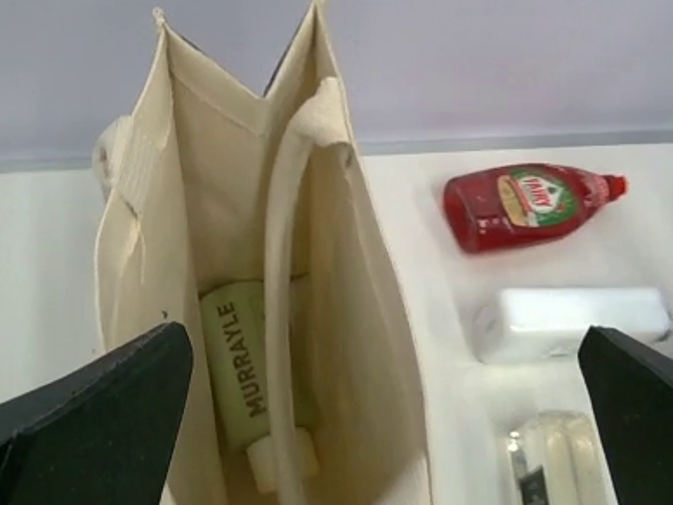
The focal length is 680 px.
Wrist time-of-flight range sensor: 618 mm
Q: How far away is the olive bottle at column 245, row 377 from the hand's fingertips? In mm, please.
A: From the fingertips, the distance to the olive bottle at column 245, row 377 comes to 369 millimetres.
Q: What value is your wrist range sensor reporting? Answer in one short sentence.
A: My wrist range sensor reports 618 mm.
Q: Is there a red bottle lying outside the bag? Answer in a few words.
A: Yes, there is.
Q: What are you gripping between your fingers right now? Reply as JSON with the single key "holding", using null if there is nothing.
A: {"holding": null}
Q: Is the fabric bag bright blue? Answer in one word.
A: No
